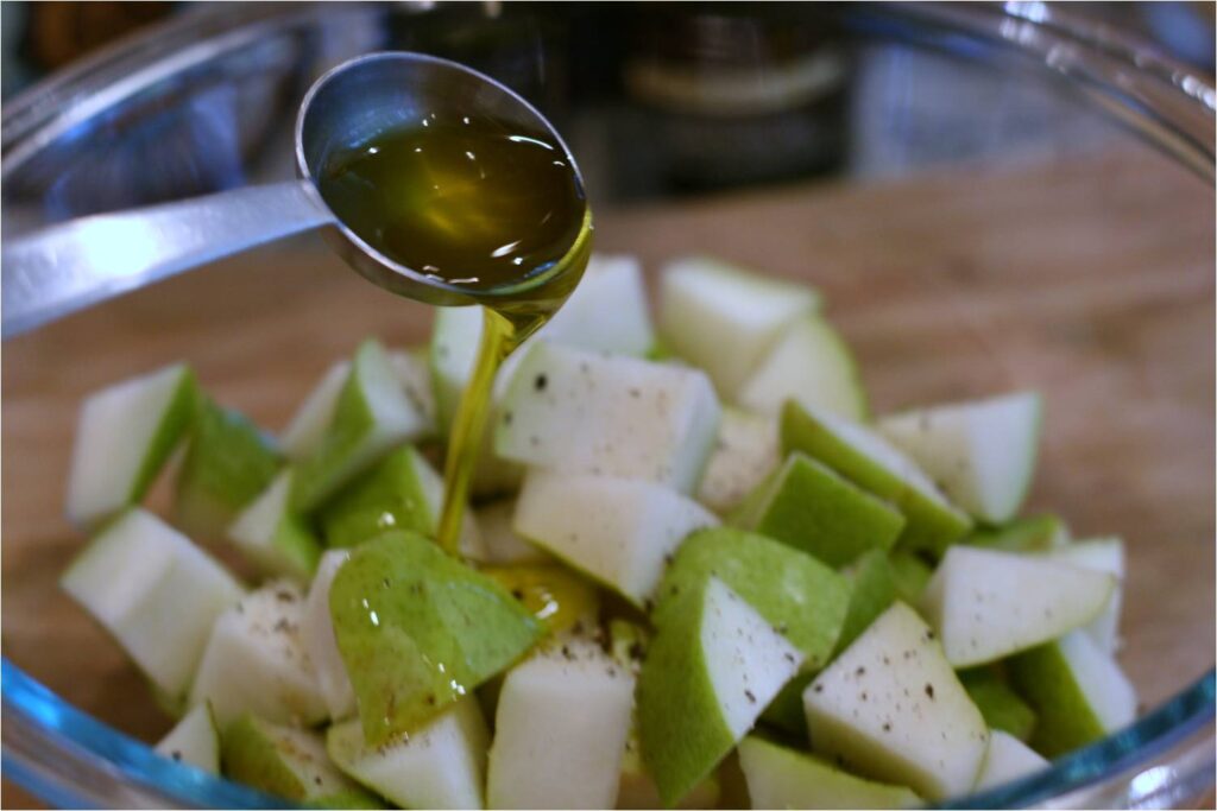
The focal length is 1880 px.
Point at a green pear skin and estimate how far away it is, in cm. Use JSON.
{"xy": [420, 631], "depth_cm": 22.7}
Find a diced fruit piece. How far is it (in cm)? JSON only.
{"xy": [607, 416], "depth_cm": 26.1}
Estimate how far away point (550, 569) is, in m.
0.258
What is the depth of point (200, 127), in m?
0.313
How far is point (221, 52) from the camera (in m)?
0.308
